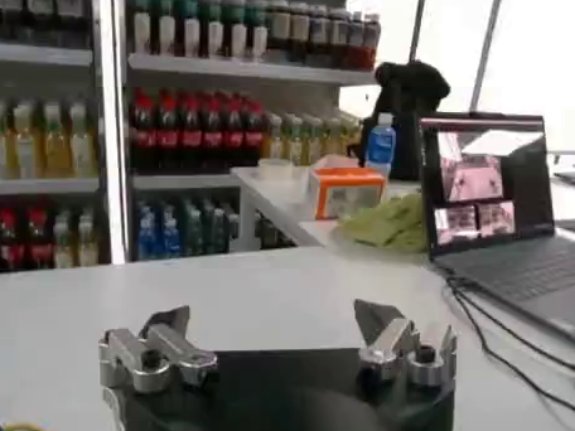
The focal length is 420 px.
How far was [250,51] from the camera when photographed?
1.360 m

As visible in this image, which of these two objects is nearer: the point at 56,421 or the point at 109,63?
the point at 56,421

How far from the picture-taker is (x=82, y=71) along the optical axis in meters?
1.448

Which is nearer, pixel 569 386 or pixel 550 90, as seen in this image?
pixel 569 386

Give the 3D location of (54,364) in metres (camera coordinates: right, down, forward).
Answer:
(-0.221, 0.141, 0.378)

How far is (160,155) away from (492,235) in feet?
3.204

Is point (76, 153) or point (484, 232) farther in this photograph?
point (76, 153)

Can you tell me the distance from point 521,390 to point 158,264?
0.471 m

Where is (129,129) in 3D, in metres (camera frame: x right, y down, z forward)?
(-0.480, -0.261, 1.243)

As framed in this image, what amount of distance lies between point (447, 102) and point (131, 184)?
1.956 metres

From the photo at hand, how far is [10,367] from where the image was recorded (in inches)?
14.46

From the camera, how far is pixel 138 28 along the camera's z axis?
3.883 feet

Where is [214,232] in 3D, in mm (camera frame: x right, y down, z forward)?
(-253, 59, 1435)

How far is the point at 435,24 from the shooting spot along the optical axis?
227.0 cm

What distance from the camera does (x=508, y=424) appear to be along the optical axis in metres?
0.374

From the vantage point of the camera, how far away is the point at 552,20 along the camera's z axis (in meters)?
2.630

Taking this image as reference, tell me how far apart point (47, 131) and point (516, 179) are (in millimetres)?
1188

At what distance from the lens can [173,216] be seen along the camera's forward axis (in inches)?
56.29

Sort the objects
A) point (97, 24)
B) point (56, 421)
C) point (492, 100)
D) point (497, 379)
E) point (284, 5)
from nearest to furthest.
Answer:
point (56, 421) → point (497, 379) → point (97, 24) → point (284, 5) → point (492, 100)

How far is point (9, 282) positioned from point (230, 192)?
45.30 inches

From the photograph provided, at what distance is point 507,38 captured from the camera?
253.5 centimetres

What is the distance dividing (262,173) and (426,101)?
2.054 feet

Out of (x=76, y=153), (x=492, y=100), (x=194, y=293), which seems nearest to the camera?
(x=194, y=293)
